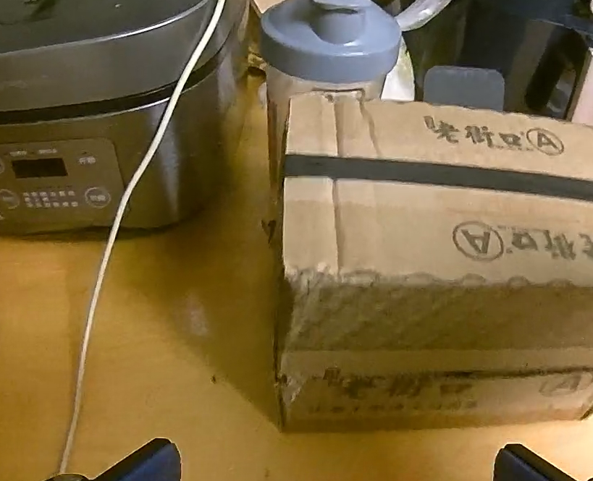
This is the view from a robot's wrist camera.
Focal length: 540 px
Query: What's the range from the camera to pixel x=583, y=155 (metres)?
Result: 0.268 m
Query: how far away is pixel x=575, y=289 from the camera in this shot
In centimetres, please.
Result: 20.7 cm
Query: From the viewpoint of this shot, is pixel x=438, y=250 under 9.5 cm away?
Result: no
